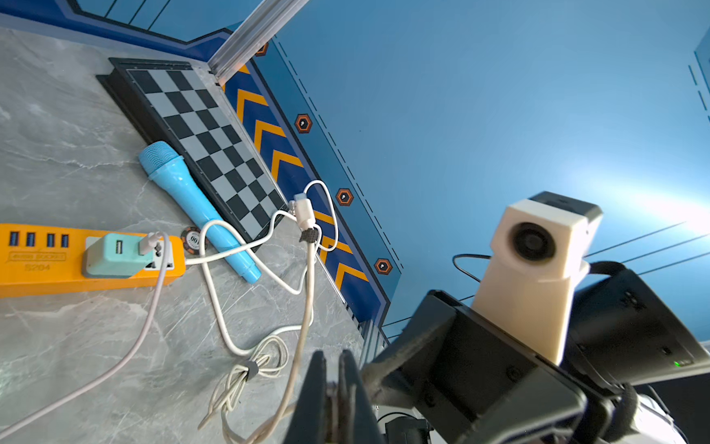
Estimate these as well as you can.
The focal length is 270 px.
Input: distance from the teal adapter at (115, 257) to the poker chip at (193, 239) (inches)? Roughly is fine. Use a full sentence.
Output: Measured in 3D, the distance from the teal adapter at (115, 257) to the poker chip at (193, 239) is 6 inches.
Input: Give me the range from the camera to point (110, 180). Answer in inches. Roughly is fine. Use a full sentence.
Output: Point (110, 180) lies at roughly 12 inches from the camera.
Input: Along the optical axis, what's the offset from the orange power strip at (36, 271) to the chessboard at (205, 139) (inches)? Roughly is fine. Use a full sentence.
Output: The depth gap between the orange power strip at (36, 271) and the farther chessboard at (205, 139) is 9 inches.
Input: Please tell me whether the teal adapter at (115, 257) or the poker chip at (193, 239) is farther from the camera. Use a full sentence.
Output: Of the pair the teal adapter at (115, 257) and the poker chip at (193, 239), the one farther out is the poker chip.
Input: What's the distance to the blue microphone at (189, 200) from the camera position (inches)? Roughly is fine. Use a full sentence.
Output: The blue microphone at (189, 200) appears at a camera distance of 14 inches.
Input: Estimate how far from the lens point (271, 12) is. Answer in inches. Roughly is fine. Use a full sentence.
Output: The distance between the lens and point (271, 12) is 22 inches.
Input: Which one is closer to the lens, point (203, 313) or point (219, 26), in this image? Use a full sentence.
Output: From the camera's viewpoint, the closer of point (203, 313) and point (219, 26) is point (203, 313).
